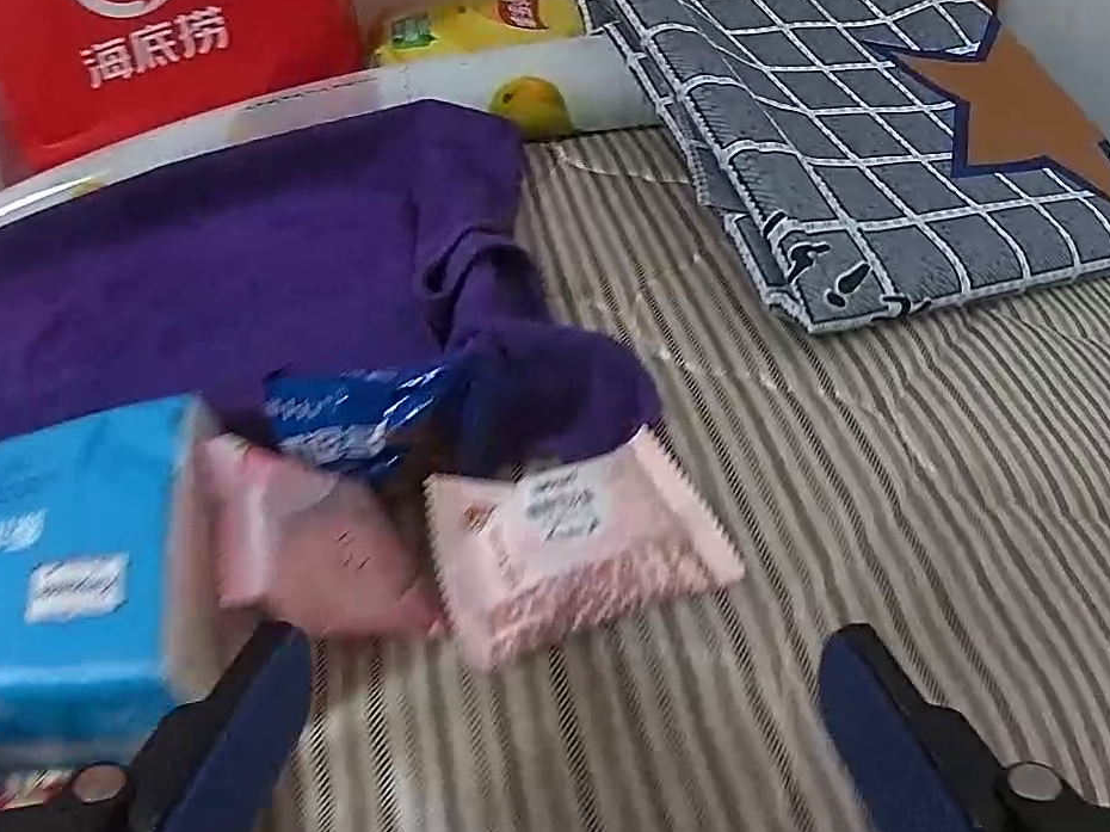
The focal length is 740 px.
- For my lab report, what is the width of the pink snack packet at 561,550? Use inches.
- 1.7 inches
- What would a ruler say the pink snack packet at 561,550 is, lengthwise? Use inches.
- 3.0 inches
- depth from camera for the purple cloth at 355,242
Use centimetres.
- 30.8 centimetres
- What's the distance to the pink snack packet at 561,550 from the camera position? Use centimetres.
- 18.9 centimetres
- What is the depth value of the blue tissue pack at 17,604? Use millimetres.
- 132 millimetres
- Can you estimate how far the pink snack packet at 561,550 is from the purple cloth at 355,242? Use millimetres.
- 189 millimetres
